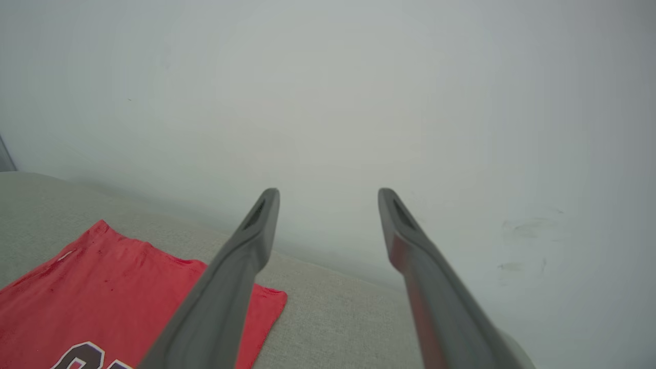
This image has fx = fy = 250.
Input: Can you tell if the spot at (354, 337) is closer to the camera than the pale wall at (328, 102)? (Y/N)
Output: Y
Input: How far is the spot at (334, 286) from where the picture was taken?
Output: ~15.8 in
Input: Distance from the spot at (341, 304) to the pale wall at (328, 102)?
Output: ~12.9 in
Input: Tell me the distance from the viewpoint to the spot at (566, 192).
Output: ~15.7 in
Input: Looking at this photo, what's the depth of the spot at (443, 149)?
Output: ~16.7 in
